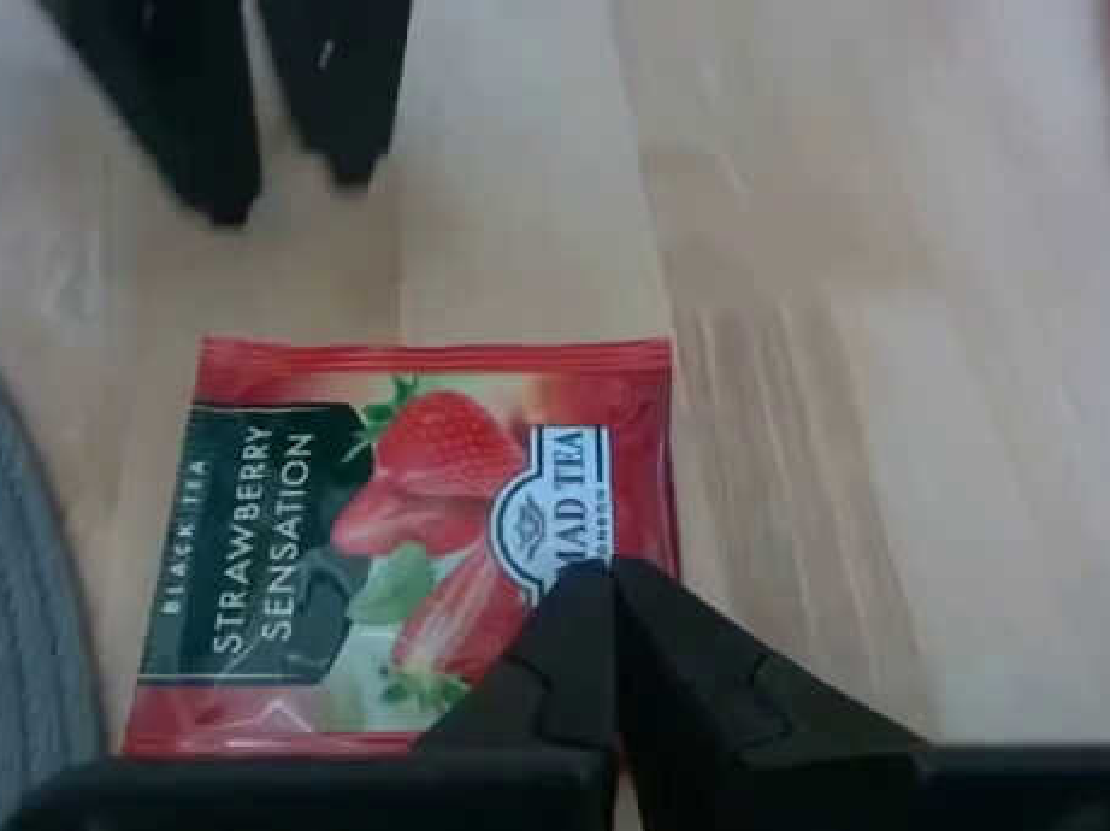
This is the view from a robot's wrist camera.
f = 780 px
The span of the dark green label at (258, 581) from edge to edge is 3 cm.
Seen from the camera, the white brand label at (562, 540) lies at a depth of 10 cm.
In this image, the depth of the red strawberry tea sachet at (408, 478) is roughly 11 cm.
